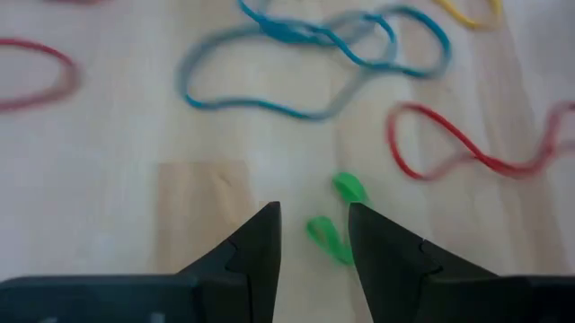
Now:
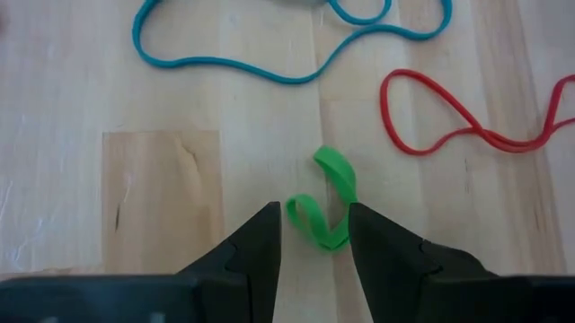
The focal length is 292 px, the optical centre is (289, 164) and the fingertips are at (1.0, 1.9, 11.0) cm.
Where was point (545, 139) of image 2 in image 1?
[542, 163]
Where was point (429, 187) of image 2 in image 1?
[435, 209]
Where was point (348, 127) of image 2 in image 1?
[359, 156]
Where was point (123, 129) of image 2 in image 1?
[171, 160]
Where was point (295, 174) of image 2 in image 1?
[314, 198]
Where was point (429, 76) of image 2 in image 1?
[431, 109]
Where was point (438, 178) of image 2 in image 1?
[444, 200]
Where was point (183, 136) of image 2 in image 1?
[219, 166]
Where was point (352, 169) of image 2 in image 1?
[365, 191]
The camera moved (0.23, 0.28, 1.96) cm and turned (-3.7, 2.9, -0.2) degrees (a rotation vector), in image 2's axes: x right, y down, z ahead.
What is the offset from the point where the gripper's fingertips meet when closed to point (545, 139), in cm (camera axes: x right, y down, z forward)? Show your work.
In image 1: (542, 163)
Lens distortion: small
Without the rotation = (542, 163) rotated by (3.7, -2.9, 0.2) degrees = (518, 145)
Disparity in x = 518 − 545 = -27 px
Pixels from centre = 518 − 289 = 229 px
Depth = (focal length × move right − pixels from centre × move ahead) / disparity = (292 × 0.23 − 229 × 1.96) / (-27) = (67.16 − 448.84) / (-27) = -381.68 / (-27) = 14.1 cm
Right of the camera = (x − centre x) × depth / focal length = (545 − 289) × 14.1 / 292 = 12.4 cm
Down from the camera = (y − centre y) × depth / focal length = (139 − 164) × 14.1 / 292 = -1.2 cm
Offset = (right, down, depth) − fingertips = (12.4, -1.2, 14.1) − (1.0, 1.9, 11.0) = (11.4, -3.1, 3.1) cm
Is that point where the fingertips would close? no
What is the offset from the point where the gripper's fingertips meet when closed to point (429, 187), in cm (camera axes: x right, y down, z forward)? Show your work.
In image 1: (435, 209)
Lens distortion: small
Without the rotation = (435, 209) rotated by (3.7, -2.9, 0.2) degrees = (416, 190)
Disparity in x = 416 − 429 = -13 px
Pixels from centre = 416 − 289 = 127 px
Depth = (focal length × move right − pixels from centre × move ahead) / disparity = (292 × 0.23 − 127 × 1.96) / (-13) = (67.16 − 248.92) / (-13) = -181.76 / (-13) = 14.0 cm
Right of the camera = (x − centre x) × depth / focal length = (429 − 289) × 14.0 / 292 = 6.7 cm
Down from the camera = (y − centre y) × depth / focal length = (187 − 164) × 14.0 / 292 = 1.1 cm
Offset = (right, down, depth) − fingertips = (6.7, 1.1, 14.0) − (1.0, 1.9, 11.0) = (5.7, -0.8, 3.0) cm
Is that point where the fingertips would close? no
